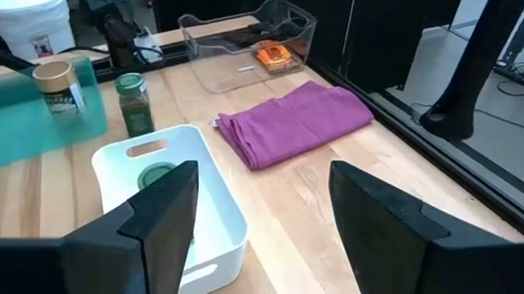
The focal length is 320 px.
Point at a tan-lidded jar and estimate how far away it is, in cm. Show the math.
Location: (54, 74)
Edge pixels: (49, 63), (68, 111)
Size in pixels = sqrt((68 - 49)^2 + (111 - 63)^2) = 52 px
True size: about 7.9 cm
Depth = focal length * true size / size in pixels = 320 * 7.9 / 52 = 48.6 cm
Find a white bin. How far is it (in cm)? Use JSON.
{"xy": [25, 13], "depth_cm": 169.1}
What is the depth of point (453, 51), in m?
2.49
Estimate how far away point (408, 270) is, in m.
0.07
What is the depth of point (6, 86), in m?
0.59
